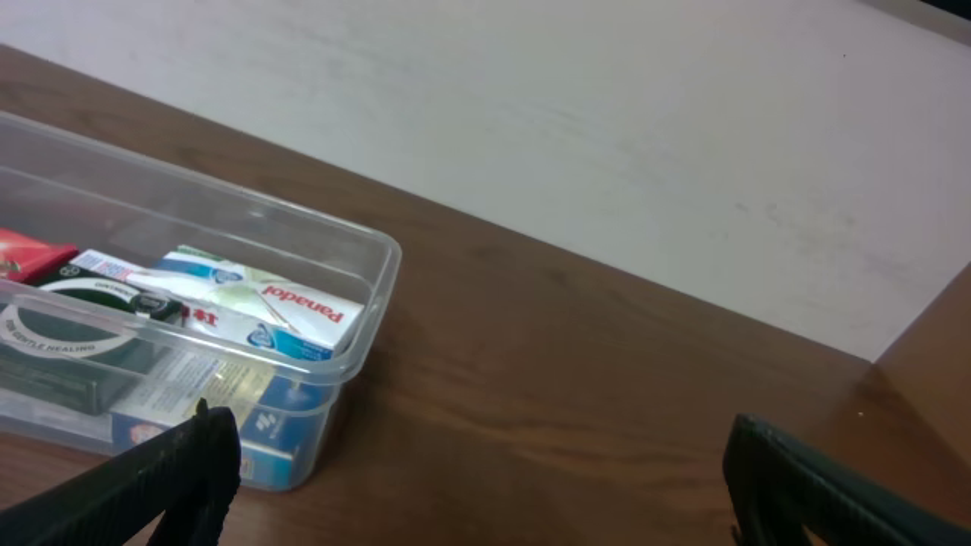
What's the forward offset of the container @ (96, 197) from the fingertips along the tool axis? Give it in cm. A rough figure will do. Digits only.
22

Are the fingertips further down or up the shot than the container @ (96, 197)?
down

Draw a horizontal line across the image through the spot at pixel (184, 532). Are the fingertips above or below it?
above

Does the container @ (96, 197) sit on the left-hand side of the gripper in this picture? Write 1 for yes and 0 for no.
1

